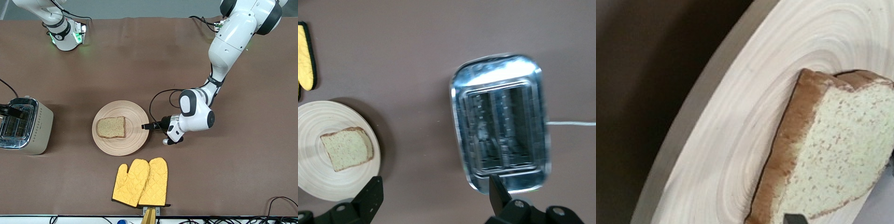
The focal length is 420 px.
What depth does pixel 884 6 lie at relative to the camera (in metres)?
0.267

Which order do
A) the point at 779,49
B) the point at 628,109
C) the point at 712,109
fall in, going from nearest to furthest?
the point at 712,109 < the point at 628,109 < the point at 779,49

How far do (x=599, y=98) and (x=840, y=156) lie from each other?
0.604 ft

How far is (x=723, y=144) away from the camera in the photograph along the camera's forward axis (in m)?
0.195

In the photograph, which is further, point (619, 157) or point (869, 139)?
point (869, 139)

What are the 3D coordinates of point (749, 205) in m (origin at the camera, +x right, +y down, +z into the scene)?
(0.002, 0.055, 0.256)

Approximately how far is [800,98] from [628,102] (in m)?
0.099

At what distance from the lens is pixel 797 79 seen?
0.231m

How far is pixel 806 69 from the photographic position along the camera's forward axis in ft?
0.755

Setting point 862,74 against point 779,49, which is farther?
point 862,74

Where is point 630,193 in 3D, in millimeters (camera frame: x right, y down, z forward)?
(-54, 39, 197)

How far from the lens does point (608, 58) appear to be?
150mm

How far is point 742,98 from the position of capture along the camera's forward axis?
185 mm

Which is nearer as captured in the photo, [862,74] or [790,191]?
[790,191]

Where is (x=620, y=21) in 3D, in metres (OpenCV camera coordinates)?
(-0.045, -0.033, 0.146)

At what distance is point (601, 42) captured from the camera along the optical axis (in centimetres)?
14.4

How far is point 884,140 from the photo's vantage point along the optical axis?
353mm

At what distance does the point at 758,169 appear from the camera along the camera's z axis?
0.243 meters

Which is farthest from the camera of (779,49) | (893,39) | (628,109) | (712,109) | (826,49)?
(893,39)

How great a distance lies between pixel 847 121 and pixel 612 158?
152mm

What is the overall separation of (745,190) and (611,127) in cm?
10.0

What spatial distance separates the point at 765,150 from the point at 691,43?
84 mm
